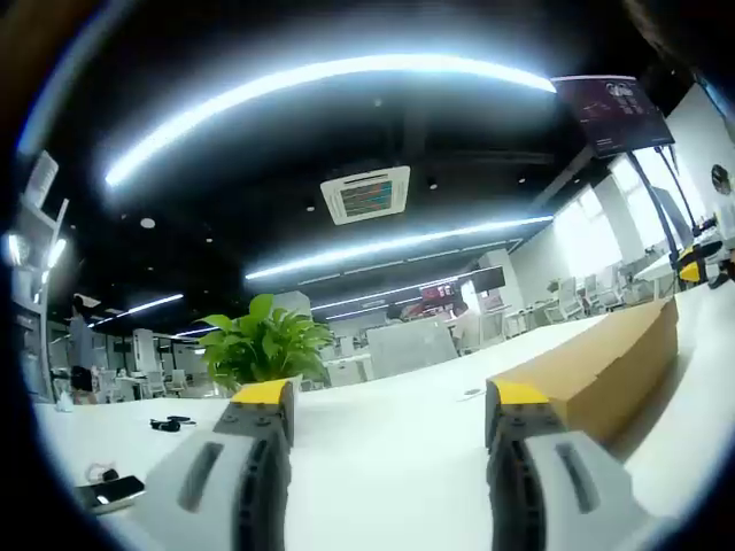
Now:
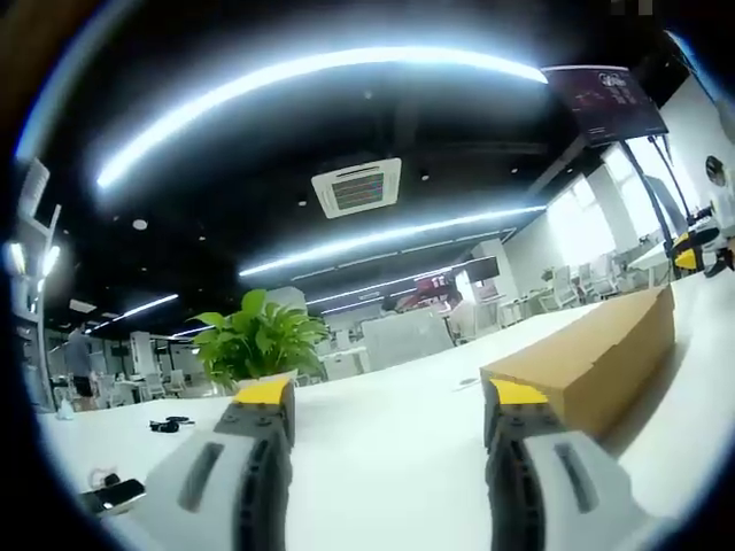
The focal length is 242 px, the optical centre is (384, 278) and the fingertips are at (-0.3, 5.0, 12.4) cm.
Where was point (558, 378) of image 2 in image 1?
[562, 389]
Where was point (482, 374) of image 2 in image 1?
[487, 382]
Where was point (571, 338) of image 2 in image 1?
[575, 350]
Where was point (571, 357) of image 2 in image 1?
[575, 369]
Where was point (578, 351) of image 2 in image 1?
[582, 363]
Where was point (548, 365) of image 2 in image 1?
[552, 377]
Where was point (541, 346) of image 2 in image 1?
[545, 358]
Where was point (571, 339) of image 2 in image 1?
[575, 351]
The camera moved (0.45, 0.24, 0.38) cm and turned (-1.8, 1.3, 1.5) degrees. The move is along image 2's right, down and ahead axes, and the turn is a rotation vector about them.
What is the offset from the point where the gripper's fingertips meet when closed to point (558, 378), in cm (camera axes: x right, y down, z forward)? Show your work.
In image 1: (562, 389)
Lens distortion: too large to triangulate
Depth by eye ≈ 14.7 cm
Right of the camera ≈ 14.2 cm
Down from the camera ≈ 8.1 cm
From the fingertips = (right, down, depth) - fingertips = (14.2, 8.1, 14.7) - (-0.3, 5.0, 12.4) = (14.5, 3.1, 2.3) cm
Is that point where the fingertips would close? no
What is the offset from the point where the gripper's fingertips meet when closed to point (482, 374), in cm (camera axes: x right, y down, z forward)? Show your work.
In image 1: (487, 382)
Lens distortion: too large to triangulate
Depth by eye ≈ 26.9 cm
Right of the camera ≈ 12.4 cm
Down from the camera ≈ 12.0 cm
From the fingertips = (right, down, depth) - fingertips = (12.4, 12.0, 26.9) - (-0.3, 5.0, 12.4) = (12.7, 7.0, 14.5) cm
Is that point where the fingertips would close? no
